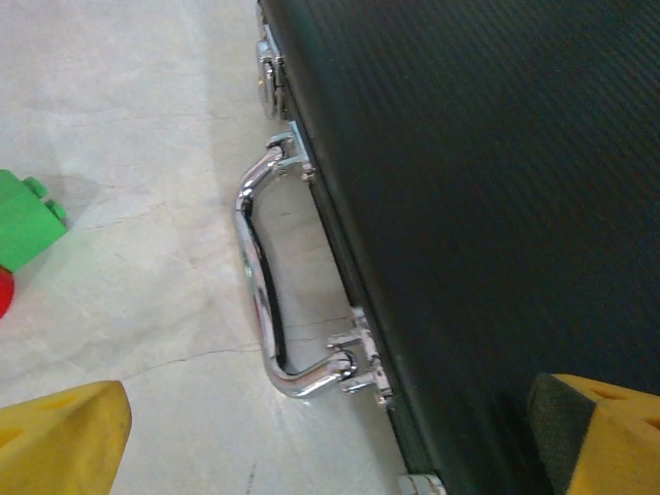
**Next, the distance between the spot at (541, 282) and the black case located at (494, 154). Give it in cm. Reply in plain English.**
In the real scene, the spot at (541, 282) and the black case located at (494, 154) are separated by 4.7 cm, point to point.

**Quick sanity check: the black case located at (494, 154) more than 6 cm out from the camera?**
yes

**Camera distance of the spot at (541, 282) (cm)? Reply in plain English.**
Looking through the camera, the spot at (541, 282) is about 11.2 cm away.

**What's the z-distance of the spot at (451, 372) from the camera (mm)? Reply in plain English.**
The spot at (451, 372) has a depth from the camera of 100 mm.

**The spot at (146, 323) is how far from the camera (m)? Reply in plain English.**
Seen from the camera, the spot at (146, 323) lies at a depth of 0.168 m.

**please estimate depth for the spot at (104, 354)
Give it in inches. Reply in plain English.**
The spot at (104, 354) sits 6.3 in from the camera.

